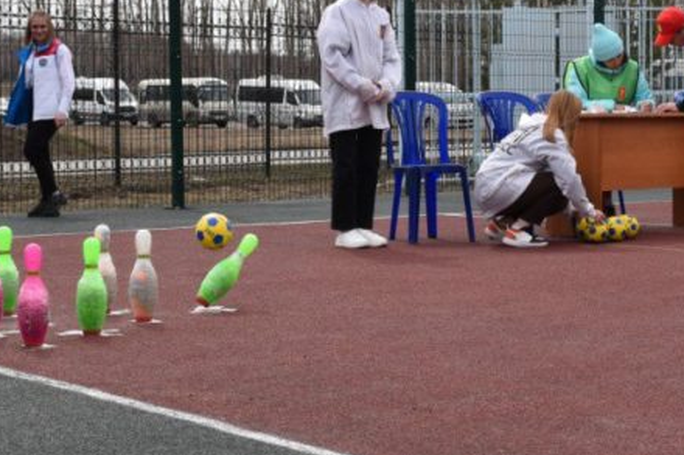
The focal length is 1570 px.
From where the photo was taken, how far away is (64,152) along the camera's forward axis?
18965 millimetres

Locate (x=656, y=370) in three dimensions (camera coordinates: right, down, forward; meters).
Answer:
(1.17, 0.54, 5.84)

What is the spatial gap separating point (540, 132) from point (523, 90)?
22.5 feet

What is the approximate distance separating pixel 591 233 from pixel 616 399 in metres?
5.52

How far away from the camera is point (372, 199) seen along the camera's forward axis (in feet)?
35.0

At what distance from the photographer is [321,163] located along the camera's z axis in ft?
62.7

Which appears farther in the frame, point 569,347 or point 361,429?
point 569,347

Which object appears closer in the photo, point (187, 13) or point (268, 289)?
point (268, 289)

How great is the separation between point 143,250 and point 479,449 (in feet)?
8.86

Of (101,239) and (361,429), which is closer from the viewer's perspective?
(361,429)

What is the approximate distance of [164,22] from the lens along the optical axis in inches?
583

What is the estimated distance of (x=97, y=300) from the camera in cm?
677

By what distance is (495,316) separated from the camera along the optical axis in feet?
24.0

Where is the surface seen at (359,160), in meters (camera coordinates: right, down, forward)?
(0.12, -0.45, 10.71)

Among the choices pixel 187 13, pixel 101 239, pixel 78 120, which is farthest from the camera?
pixel 78 120

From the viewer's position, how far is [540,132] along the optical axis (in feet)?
34.5

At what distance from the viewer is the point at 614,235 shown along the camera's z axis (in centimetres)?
1089

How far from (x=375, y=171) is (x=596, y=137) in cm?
174

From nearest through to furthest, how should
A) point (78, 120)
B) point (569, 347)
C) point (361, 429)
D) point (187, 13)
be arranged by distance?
point (361, 429), point (569, 347), point (187, 13), point (78, 120)

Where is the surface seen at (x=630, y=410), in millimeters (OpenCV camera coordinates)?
(943, 602, 5126)

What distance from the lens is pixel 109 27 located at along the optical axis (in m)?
16.0

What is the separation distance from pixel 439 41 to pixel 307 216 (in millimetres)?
3508

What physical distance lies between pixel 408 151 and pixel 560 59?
6506 millimetres
